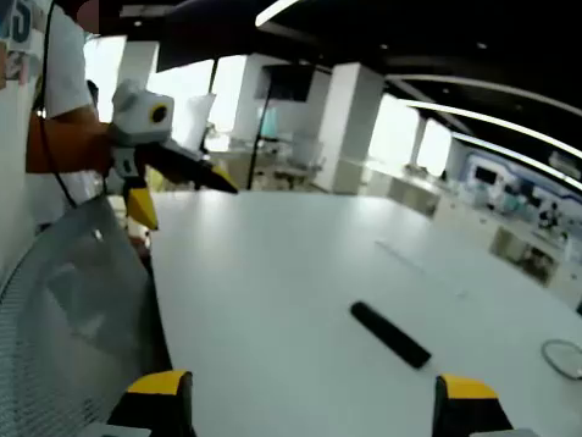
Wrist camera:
### How far is the surface at (258, 140) from where the picture was taken? Reply in plain English.
Roughly 202.4 centimetres.

### Range to the surface at (260, 296)? Reply in plain English.
Roughly 38.3 centimetres from the viewpoint.

### Please tell me whether the surface at (156, 319) or the surface at (234, 272) is farther from the camera. Reply in plain English.
The surface at (234, 272), I'd say.

### the surface at (508, 134) vs the surface at (126, 286), which is further away
Reply in plain English.
I'd go with the surface at (508, 134).

### How far off is the surface at (215, 237) from whoever took this picture? Reply in plain English.
Looks like 54.3 centimetres.

### how far the surface at (156, 319) from the surface at (215, 237)
Reply in plain English.
About 24.0 centimetres.

### dist the surface at (260, 296) to the surface at (234, 272)? Reply in plain English.
About 7.4 centimetres, straight-line.

